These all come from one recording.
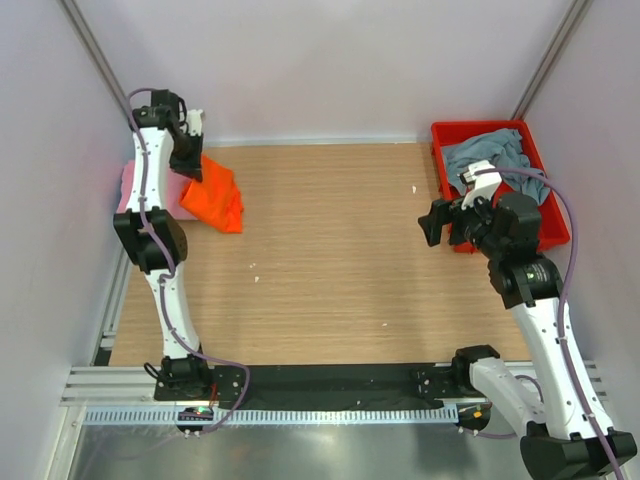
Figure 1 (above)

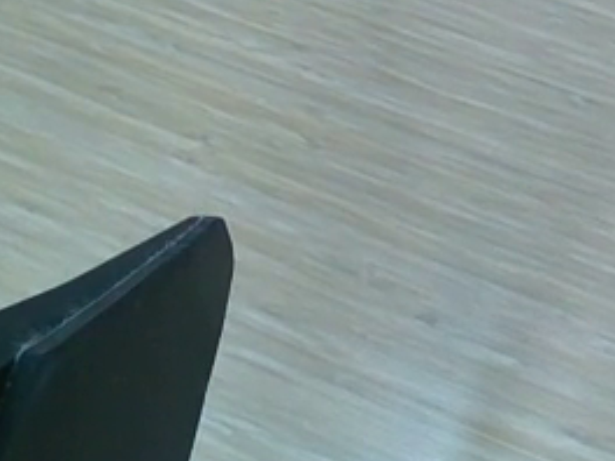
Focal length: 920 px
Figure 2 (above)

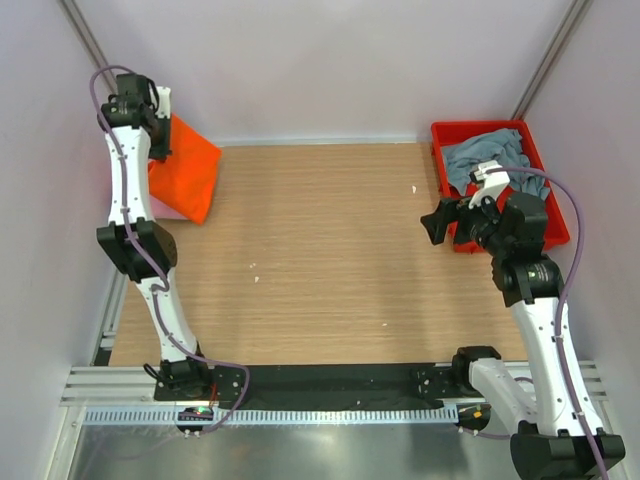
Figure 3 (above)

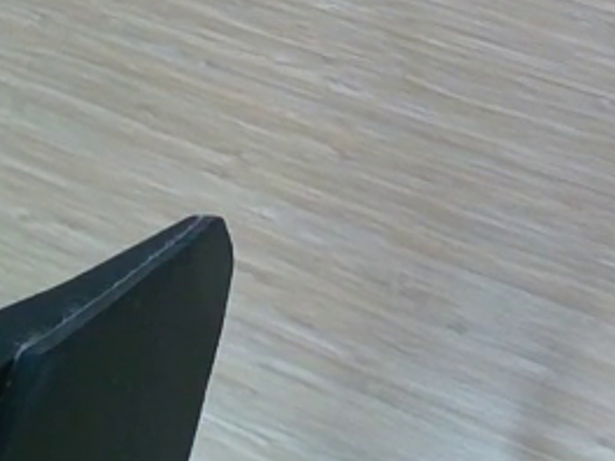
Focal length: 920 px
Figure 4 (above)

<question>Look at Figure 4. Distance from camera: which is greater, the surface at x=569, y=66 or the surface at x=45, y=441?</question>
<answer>surface at x=569, y=66</answer>
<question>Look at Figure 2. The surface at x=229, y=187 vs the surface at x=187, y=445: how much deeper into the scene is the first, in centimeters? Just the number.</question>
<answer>31.4</answer>
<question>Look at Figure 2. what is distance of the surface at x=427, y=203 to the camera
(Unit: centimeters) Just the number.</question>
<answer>43.0</answer>
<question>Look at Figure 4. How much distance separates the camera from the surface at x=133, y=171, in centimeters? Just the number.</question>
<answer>48.5</answer>
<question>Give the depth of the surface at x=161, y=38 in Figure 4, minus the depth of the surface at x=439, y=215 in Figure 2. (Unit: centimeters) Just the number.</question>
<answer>7.2</answer>
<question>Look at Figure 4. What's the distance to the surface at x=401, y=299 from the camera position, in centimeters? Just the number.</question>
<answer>42.5</answer>
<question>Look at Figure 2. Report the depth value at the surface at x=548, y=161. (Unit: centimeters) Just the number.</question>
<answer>42.1</answer>
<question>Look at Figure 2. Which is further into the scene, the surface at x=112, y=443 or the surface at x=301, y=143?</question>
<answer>surface at x=301, y=143</answer>
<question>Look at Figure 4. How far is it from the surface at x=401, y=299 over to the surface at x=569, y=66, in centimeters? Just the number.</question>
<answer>13.8</answer>
